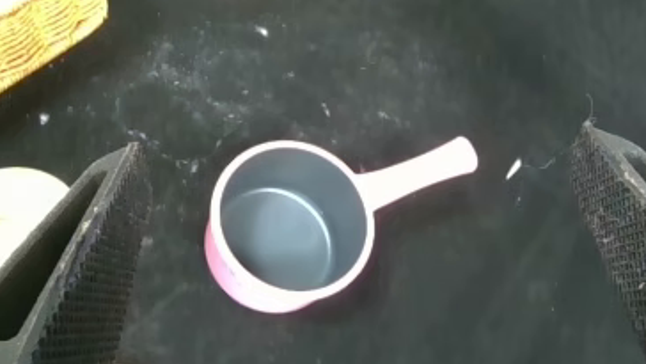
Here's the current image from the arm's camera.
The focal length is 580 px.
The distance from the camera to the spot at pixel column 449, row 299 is 37cm.
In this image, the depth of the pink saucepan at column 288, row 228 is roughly 35cm.
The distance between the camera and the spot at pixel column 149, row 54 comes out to 37cm.
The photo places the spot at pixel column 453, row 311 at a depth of 37cm.
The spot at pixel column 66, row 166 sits 33cm from the camera.
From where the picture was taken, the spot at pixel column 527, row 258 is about 40cm away.
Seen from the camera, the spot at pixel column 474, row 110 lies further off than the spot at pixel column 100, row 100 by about 9cm.
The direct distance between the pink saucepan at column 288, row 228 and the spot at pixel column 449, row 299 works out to 11cm.
